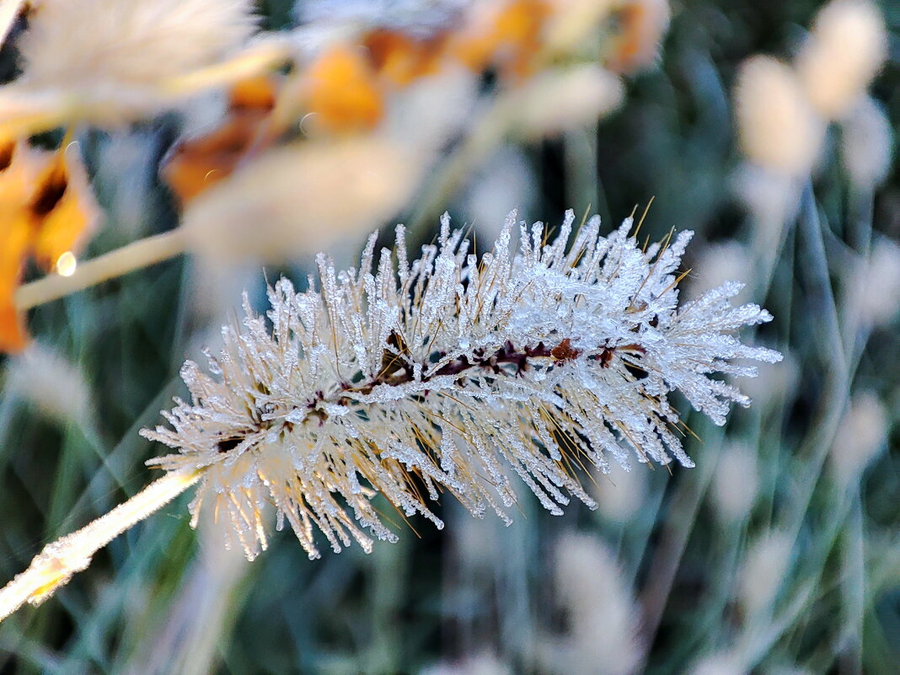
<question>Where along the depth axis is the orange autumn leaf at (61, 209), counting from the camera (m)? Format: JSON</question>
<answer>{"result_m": 0.158}</answer>
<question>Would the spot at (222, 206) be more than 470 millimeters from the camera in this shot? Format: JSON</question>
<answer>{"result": false}</answer>
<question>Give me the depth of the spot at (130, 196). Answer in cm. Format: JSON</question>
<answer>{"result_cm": 24.7}</answer>
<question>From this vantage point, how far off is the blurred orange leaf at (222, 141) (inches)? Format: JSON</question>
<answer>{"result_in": 7.3}</answer>
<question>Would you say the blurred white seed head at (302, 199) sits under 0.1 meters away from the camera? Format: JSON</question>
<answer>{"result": false}</answer>
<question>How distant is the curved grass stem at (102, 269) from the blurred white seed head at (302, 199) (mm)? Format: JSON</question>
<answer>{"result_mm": 41}</answer>
